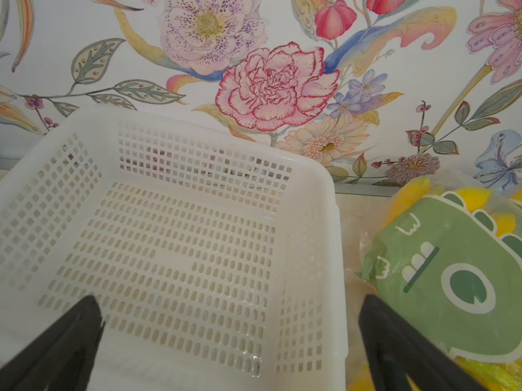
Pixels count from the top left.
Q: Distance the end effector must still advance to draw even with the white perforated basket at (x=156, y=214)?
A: 245 millimeters
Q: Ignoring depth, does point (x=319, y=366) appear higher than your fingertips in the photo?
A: no
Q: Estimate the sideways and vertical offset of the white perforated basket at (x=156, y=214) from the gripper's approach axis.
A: 106 millimeters left, then 147 millimeters down
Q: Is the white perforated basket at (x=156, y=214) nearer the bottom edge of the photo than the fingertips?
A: no
